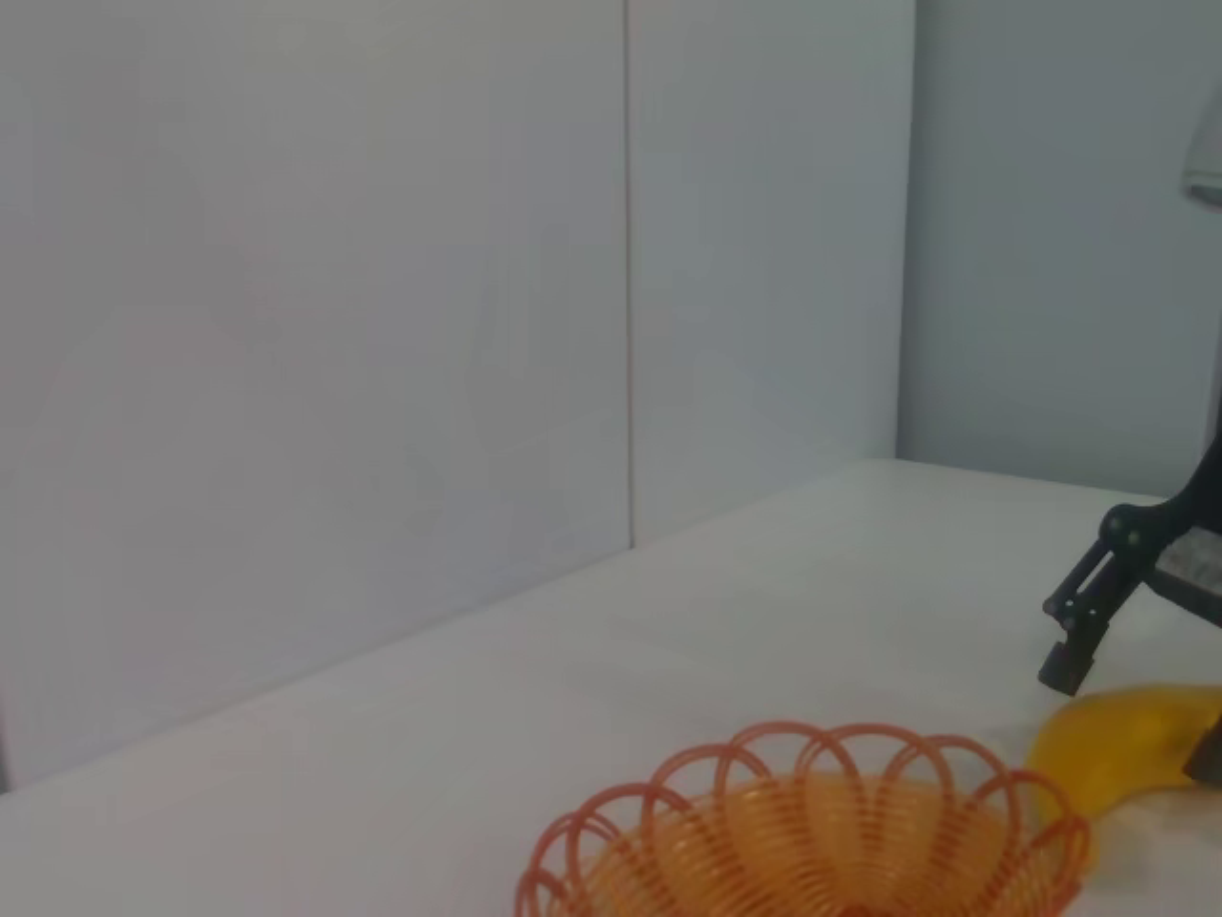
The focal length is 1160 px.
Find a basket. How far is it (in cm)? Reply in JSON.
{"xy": [816, 835], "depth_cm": 37.8}
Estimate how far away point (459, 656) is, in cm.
58.1
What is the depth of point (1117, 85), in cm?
83.5
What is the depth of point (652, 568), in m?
0.710
